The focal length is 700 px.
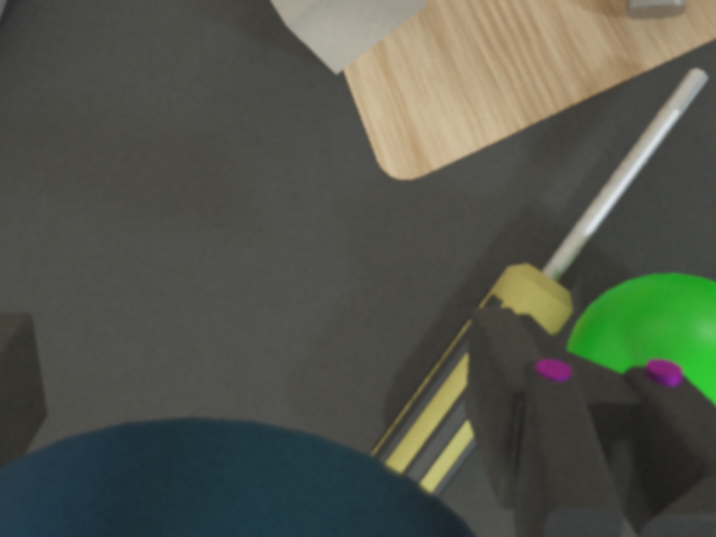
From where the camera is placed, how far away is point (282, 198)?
8.03 inches

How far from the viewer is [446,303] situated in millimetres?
182

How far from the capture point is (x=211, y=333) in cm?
20.6

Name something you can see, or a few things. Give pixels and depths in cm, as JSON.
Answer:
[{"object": "screwdriver", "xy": [438, 402], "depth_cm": 16.1}, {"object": "ball", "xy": [701, 343], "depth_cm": 12.5}]

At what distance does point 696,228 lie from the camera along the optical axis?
163 millimetres

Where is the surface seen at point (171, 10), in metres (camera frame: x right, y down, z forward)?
(-0.064, -0.088, 0.231)

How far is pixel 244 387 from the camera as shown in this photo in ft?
0.655

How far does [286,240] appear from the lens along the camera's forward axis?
201mm

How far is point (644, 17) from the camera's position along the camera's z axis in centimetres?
17.0

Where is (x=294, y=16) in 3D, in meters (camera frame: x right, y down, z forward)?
(-0.016, -0.063, 0.172)

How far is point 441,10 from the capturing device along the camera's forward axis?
19.3cm
